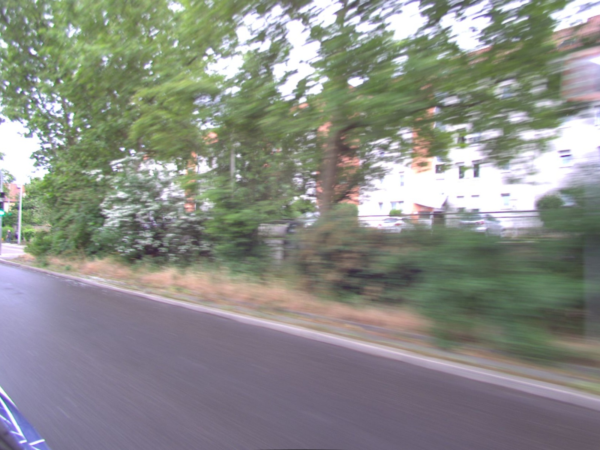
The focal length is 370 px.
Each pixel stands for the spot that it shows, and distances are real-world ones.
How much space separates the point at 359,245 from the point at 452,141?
639 centimetres

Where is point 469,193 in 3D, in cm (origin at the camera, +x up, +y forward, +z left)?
(241, 2946, -1340)

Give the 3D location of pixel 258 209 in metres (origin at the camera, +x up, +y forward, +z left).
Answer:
(0.33, 8.22, 0.92)

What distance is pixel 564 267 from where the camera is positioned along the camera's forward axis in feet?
15.2

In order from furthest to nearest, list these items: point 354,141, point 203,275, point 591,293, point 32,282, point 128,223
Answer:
1. point 32,282
2. point 128,223
3. point 203,275
4. point 354,141
5. point 591,293

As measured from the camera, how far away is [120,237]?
10.9m

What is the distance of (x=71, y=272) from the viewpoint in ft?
42.2

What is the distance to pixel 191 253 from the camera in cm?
985

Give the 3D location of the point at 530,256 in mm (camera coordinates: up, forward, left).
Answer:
(-370, 4466, -2767)

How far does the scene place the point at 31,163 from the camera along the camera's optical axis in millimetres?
18862

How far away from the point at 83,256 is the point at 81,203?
196 centimetres

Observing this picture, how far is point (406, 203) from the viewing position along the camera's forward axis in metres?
34.1

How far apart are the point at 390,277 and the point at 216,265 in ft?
19.2

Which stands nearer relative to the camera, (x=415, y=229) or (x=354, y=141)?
(x=415, y=229)

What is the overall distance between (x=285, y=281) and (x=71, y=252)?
9961 mm

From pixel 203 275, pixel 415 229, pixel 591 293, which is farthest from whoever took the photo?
pixel 203 275

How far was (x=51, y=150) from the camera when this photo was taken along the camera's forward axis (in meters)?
20.1

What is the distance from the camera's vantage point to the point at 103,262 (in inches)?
512

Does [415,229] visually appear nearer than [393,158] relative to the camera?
Yes

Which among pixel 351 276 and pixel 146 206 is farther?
pixel 146 206

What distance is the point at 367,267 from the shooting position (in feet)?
19.6

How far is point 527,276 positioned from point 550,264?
31.1 inches

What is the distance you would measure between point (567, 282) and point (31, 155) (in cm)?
2219
